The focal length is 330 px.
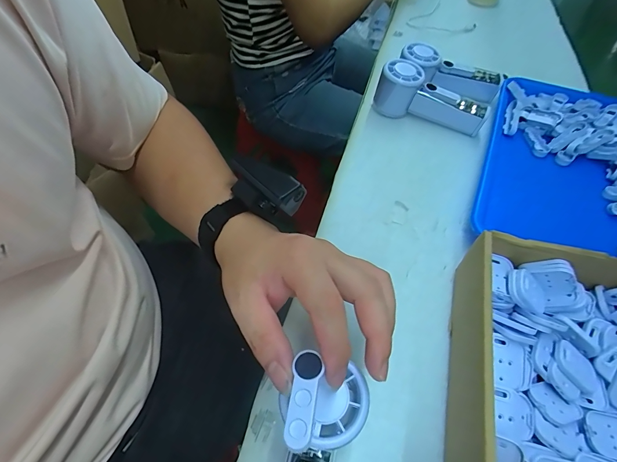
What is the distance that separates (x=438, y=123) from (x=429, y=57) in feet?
0.31

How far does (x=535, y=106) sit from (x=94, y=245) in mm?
550

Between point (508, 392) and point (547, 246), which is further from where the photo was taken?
point (547, 246)

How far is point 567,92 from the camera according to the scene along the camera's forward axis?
0.48 meters

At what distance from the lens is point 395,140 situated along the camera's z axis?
17.60 inches

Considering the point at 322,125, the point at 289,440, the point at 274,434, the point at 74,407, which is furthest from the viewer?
the point at 322,125

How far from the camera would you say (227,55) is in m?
1.44

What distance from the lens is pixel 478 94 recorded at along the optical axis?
1.653ft

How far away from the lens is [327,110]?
825mm

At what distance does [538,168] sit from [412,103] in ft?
0.62

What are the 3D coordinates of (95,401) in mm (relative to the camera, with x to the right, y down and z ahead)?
(-148, 119, 228)

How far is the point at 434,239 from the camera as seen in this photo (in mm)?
357

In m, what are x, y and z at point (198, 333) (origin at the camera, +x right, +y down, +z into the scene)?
(-0.119, 0.111, 0.356)

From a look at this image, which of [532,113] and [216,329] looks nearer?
[216,329]

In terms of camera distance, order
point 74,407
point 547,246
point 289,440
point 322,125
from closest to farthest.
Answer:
point 289,440 < point 74,407 < point 547,246 < point 322,125

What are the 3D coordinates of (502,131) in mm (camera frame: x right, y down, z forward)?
(271, -140, 458)

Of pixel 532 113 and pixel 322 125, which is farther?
pixel 322 125

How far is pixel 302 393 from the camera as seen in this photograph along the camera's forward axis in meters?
0.18

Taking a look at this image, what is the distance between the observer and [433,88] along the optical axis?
44.1 cm

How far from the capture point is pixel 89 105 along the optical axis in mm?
247

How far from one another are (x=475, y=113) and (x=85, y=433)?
0.53 meters

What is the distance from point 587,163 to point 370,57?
25.12 inches

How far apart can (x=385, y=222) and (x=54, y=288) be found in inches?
11.75
